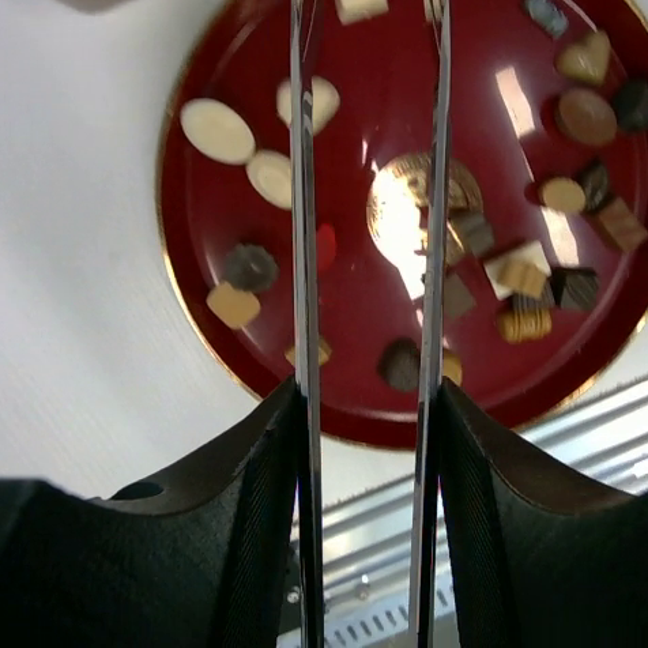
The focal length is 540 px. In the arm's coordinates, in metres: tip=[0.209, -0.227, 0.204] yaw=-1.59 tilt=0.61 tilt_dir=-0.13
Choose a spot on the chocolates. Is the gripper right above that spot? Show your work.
Chocolates: at (583, 117)
Spot straight below the gripper: (345, 271)
Error right in the image: about 0.132 m
Error up in the image: about 0.090 m
Image right, in the arm's axes = (cos(yaw), sin(yaw)) = (cos(-1.59), sin(-1.59)) = (-0.019, -1.000)
Image up, in the arm's axes = (-sin(yaw), cos(yaw)) = (1.000, -0.019)
Move = error right * image right + error up * image up = 0.132 * (-0.019, -1.000) + 0.090 * (1.000, -0.019) = (0.087, -0.134) m
New position = tip + move = (0.209, -0.227) + (0.087, -0.134) = (0.296, -0.361) m
Length of the move = sqrt(0.087^2 + (-0.134)^2) = 0.160 m
Lined up (within 0.02 m)? 0.160 >= 0.02, so no
